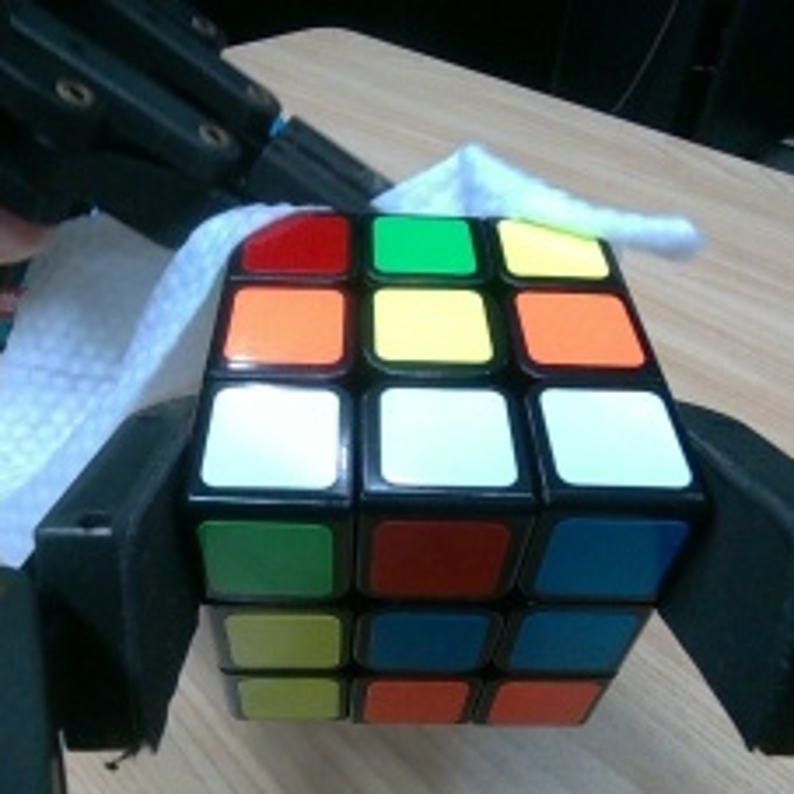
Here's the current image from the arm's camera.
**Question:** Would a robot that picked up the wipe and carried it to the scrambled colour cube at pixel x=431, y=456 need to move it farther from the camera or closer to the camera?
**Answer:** closer

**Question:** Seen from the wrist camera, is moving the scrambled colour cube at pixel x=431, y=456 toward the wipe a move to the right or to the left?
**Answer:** left

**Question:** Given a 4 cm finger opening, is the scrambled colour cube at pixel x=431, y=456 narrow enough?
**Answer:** no

